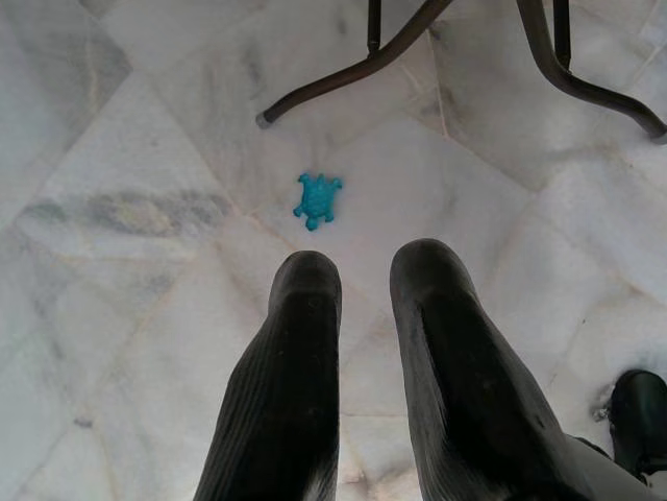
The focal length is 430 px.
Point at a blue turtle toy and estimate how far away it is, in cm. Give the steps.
Pixel: (318, 199)
Opposite edges: (309, 229), (322, 174)
Size in pixels = √((322 − 309)² + (229 − 174)²) = 57 px
Physical size ≈ 9.2 cm
Distance = focal length × physical size / size in pixels = 430 × 9.2 / 57 = 69.4 cm
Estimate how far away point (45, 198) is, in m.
0.782
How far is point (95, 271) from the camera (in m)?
0.729
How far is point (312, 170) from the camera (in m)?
0.691
